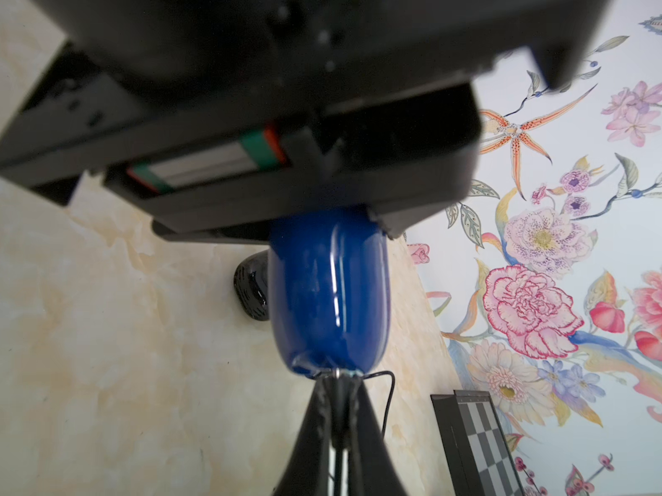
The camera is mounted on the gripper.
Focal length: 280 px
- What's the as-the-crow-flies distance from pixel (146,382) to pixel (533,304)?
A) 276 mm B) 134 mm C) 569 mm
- C
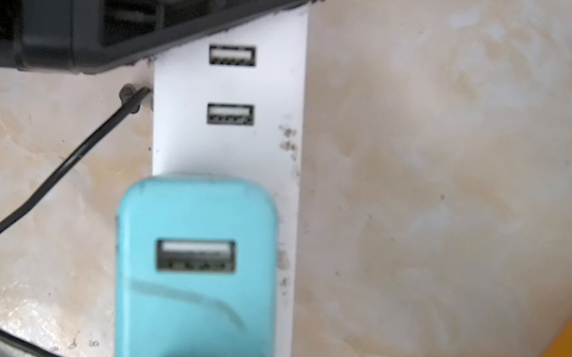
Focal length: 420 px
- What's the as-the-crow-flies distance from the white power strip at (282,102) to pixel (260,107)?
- 6 mm.
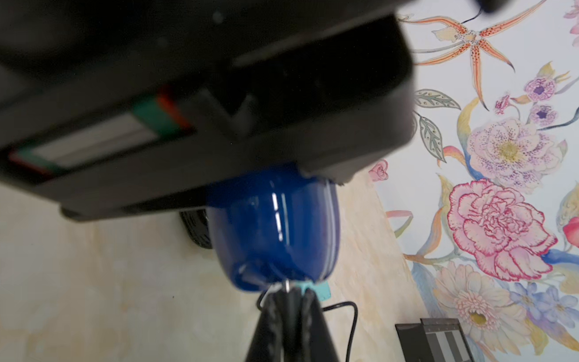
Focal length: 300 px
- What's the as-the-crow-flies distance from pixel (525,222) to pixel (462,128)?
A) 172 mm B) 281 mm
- A
